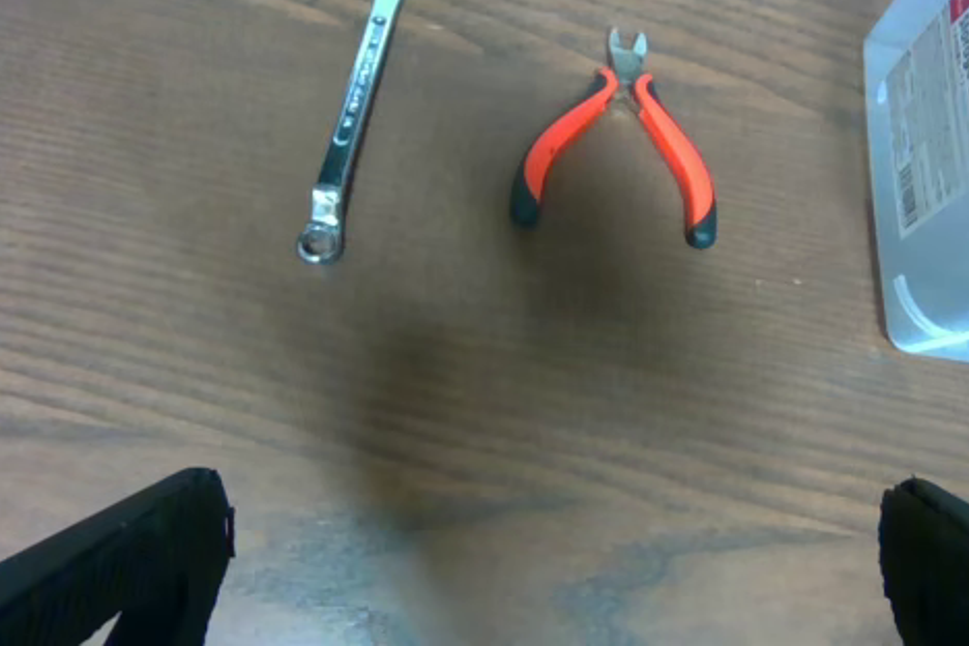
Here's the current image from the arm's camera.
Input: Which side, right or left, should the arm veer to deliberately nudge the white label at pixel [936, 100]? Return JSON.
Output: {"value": "right"}
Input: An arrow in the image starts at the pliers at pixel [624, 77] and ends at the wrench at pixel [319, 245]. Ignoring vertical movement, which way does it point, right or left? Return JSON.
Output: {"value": "left"}
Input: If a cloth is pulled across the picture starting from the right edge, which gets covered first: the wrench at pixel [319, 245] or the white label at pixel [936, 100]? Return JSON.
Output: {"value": "the white label"}
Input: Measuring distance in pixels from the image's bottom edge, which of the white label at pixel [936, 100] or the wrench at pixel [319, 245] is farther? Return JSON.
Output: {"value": "the white label"}
